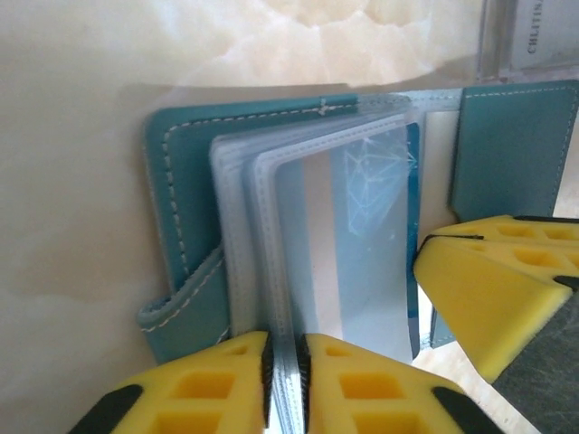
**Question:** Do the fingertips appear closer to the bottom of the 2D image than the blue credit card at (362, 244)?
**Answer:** Yes.

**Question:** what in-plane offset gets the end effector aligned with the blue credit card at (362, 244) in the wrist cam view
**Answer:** Move 0.8 inches right and 0.9 inches up.

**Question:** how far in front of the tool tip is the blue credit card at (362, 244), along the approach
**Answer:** The blue credit card at (362, 244): 0.6 inches.

